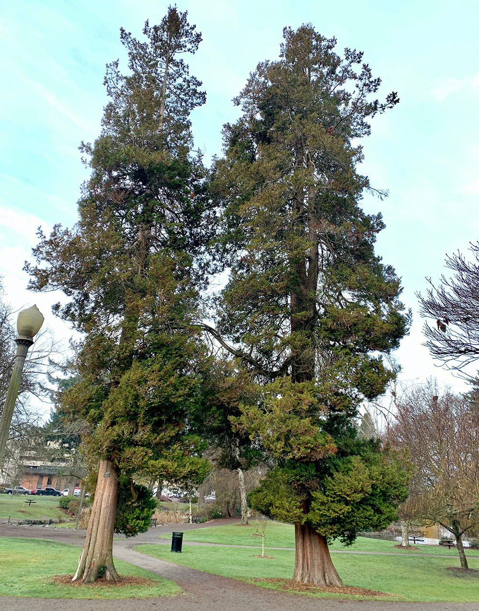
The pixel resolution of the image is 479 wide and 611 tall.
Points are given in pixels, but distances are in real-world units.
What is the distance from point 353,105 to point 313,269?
6040 millimetres

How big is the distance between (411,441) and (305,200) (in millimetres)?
12775

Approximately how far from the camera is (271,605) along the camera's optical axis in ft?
31.9

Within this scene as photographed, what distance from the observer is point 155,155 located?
13.8 meters

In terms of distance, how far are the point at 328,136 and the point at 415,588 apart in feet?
49.7

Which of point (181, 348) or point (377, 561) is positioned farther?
point (377, 561)

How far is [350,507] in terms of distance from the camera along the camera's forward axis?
35.4ft

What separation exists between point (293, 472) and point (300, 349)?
137 inches

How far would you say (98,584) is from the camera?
34.0 feet

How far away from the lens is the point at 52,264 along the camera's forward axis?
477 inches

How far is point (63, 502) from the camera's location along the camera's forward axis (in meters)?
34.8

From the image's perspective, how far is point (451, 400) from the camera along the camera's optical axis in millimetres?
22047

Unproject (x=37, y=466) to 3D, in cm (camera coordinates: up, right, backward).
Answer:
(-2390, -2997, -6384)

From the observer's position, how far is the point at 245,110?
17688 millimetres

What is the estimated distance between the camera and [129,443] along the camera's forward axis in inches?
435

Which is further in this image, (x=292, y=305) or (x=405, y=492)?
(x=292, y=305)

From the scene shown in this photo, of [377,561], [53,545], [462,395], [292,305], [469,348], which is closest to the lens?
[469,348]

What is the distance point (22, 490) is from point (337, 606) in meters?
60.4

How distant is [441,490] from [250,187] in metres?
14.1

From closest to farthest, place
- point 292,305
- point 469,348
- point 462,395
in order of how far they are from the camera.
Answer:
1. point 469,348
2. point 292,305
3. point 462,395

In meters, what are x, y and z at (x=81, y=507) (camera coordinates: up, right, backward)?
(-11.57, -9.08, -24.73)

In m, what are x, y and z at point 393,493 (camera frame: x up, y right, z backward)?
(-4.83, 3.96, -11.09)
